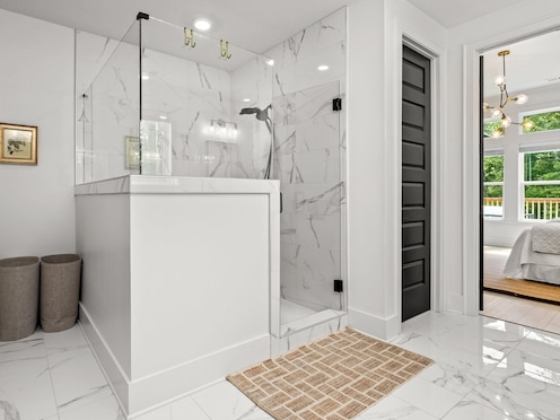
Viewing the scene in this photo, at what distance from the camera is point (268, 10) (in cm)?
253

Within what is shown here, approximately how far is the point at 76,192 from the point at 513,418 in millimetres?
3071

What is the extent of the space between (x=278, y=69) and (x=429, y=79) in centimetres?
132

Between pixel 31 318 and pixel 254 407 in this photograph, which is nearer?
pixel 254 407

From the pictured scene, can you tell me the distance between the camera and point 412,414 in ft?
5.03

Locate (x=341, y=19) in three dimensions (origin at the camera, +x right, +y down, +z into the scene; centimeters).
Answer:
(47, -147, 253)

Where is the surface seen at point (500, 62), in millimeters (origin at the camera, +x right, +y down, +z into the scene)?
(2693, -1818, 4217)

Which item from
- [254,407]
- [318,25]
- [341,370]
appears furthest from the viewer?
[318,25]

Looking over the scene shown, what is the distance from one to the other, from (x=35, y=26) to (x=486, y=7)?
3509 millimetres

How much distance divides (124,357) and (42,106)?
7.10ft

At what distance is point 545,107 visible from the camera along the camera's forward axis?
223 inches

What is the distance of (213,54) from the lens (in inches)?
76.7

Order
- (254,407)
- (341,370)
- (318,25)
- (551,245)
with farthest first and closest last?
(551,245), (318,25), (341,370), (254,407)

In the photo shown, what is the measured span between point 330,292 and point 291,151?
126 cm

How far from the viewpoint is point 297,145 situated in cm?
290

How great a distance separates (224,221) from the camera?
1755mm

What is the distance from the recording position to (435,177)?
288cm

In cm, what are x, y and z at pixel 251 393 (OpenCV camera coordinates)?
(-15, 90, 162)

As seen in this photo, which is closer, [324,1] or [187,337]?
[187,337]

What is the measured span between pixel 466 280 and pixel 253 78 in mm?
2341

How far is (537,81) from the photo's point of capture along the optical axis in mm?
5184

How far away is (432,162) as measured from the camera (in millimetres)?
2879

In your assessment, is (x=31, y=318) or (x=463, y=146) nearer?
(x=31, y=318)
